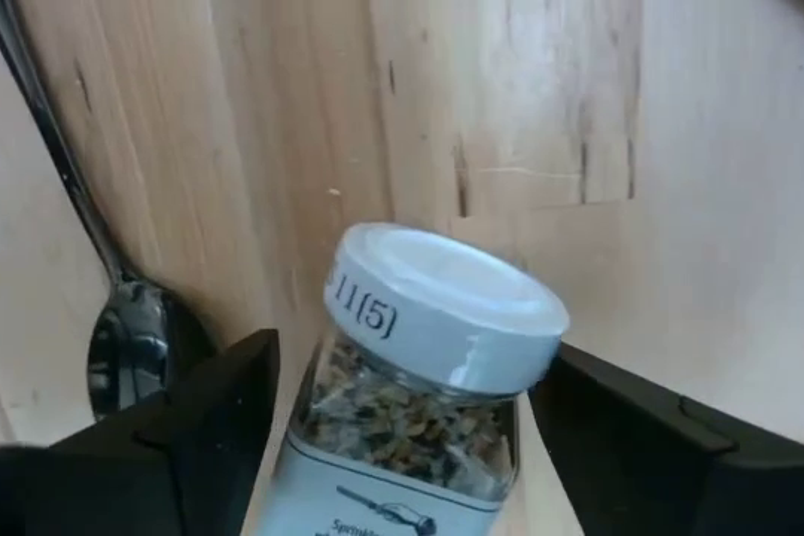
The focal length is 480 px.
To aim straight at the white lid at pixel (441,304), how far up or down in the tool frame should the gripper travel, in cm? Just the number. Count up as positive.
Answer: 2.3
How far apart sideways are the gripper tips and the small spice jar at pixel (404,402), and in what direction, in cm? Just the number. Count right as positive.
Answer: -0.3
